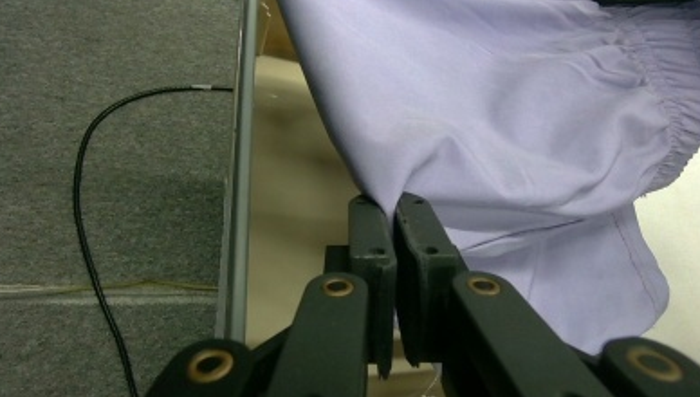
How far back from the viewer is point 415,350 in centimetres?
8.0

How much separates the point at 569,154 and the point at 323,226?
0.14 m

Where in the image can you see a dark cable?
(85,242)

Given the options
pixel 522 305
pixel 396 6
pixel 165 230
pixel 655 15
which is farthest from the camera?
pixel 165 230

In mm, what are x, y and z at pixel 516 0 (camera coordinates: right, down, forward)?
(83, -98, 191)

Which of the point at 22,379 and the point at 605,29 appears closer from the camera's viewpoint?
the point at 605,29

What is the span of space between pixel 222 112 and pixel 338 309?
103.4 cm

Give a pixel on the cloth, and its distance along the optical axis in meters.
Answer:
[513,123], 0.177 meters

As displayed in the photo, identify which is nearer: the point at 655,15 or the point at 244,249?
the point at 244,249

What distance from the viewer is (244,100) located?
6.13 inches

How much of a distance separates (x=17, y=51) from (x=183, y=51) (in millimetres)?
353

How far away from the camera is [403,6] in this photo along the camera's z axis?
17.6cm

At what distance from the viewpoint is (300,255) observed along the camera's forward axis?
23.1 cm

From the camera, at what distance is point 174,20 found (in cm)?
107.0

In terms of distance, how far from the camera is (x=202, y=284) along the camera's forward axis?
2.710 feet

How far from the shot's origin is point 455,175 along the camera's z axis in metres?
0.15

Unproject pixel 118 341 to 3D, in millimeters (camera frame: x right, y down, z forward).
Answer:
(-435, 269, 730)

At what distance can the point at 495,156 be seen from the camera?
16.5 cm

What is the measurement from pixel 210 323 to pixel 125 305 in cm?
16.4
